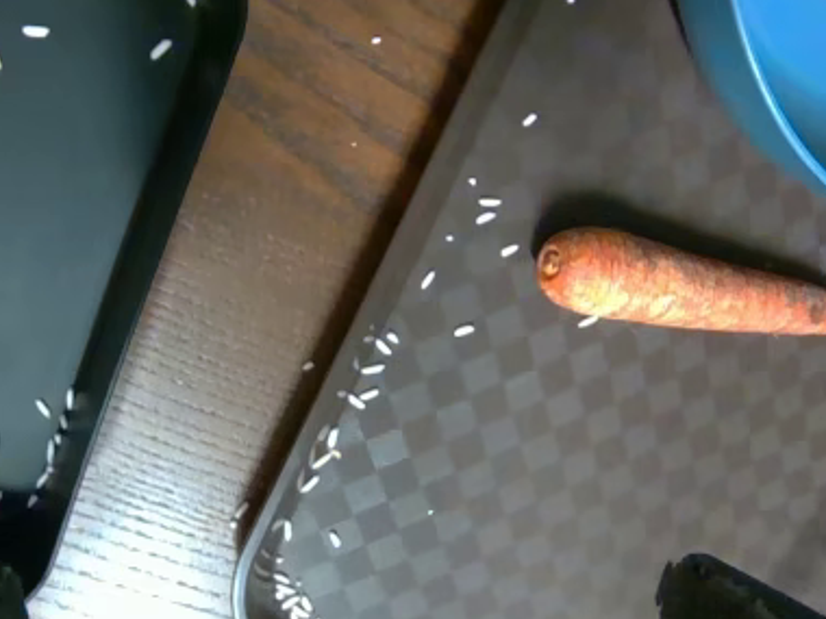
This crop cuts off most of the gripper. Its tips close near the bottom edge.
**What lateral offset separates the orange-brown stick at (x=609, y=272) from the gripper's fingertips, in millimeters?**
The side offset from the fingertips to the orange-brown stick at (x=609, y=272) works out to 79 mm to the right.

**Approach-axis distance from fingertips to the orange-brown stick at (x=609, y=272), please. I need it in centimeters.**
The fingertips would draw even with the orange-brown stick at (x=609, y=272) after a forward move of 12.1 cm.

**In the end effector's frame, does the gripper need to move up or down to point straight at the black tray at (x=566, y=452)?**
In the gripper's own frame, the vertical direction toward the black tray at (x=566, y=452) is down.

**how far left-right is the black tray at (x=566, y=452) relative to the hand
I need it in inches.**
The off-center distance of the black tray at (x=566, y=452) from the gripper centerline is 3.2 in to the right.

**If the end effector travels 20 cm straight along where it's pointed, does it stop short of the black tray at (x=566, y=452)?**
no

